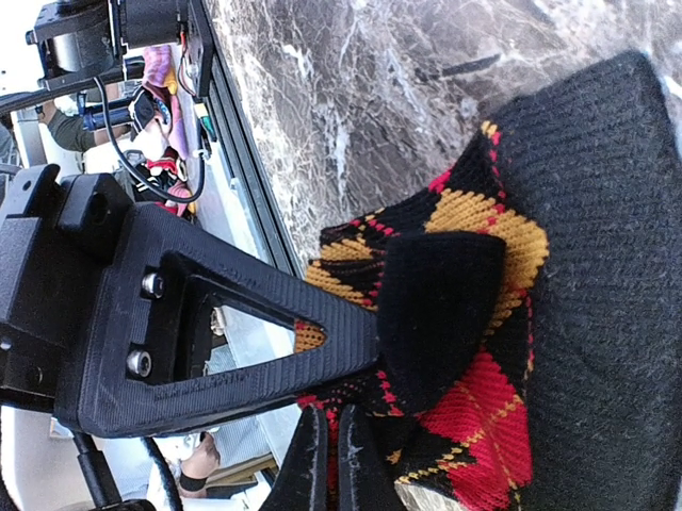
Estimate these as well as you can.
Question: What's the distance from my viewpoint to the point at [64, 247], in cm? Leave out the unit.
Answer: 7.6

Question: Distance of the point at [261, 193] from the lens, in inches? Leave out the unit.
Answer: 9.0

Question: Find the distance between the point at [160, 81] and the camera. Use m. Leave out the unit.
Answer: 0.440

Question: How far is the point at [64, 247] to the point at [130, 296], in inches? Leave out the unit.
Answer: 0.9

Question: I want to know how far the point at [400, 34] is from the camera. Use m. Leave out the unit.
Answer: 0.083

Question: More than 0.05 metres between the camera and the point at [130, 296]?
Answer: yes

